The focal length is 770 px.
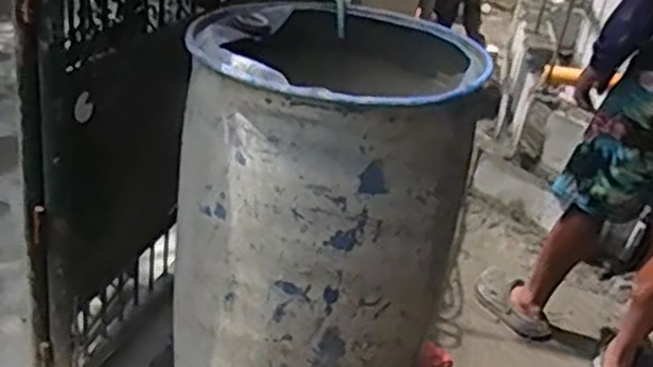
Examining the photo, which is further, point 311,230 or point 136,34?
point 136,34

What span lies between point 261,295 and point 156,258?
0.846 metres

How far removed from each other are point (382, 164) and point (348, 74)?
0.431 metres

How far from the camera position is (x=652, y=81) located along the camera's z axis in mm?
1870

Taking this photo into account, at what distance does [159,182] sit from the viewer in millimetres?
1725

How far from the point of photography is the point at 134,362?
6.304ft

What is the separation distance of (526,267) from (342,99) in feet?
5.304

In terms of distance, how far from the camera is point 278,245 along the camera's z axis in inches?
53.89

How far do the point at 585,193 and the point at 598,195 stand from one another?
0.031 meters

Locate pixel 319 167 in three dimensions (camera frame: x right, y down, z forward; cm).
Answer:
(-1.3, -2.7, 130.3)

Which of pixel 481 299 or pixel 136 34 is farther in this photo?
pixel 481 299

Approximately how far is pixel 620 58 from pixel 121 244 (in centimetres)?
122.9

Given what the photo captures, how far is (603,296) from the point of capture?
98.54 inches

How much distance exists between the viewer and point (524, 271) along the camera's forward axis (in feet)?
8.812

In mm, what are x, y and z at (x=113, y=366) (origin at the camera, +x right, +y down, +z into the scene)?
(-539, 464, 1885)

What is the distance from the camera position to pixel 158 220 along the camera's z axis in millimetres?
1871

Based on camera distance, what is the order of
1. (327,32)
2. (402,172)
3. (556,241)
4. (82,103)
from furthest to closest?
(556,241), (327,32), (82,103), (402,172)

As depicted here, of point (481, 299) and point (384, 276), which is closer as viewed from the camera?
point (384, 276)

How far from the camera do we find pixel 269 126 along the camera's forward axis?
1.296m

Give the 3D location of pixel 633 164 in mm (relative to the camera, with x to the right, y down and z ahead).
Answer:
(723, -40, 1962)

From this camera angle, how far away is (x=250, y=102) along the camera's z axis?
4.296 feet

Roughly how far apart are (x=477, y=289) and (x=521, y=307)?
167 mm

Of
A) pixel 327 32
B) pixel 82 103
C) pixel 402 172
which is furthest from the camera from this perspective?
pixel 327 32
